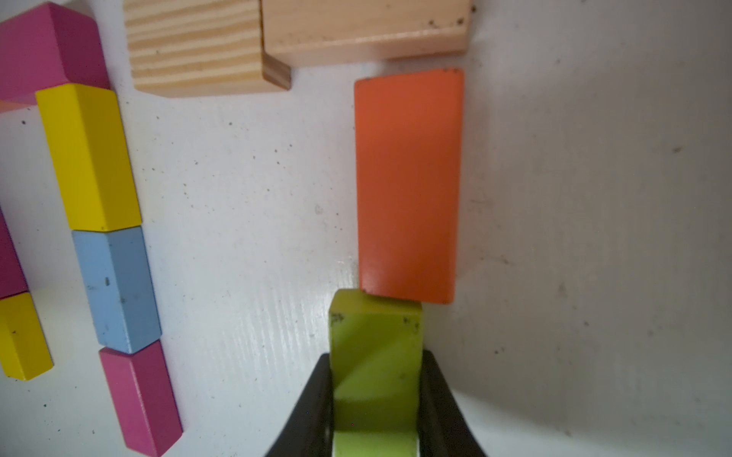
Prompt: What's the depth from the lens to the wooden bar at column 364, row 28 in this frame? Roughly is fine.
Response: 7 centimeters

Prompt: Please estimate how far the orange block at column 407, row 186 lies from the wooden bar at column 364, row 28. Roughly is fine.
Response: 4 centimeters

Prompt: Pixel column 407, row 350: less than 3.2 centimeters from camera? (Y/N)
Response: N

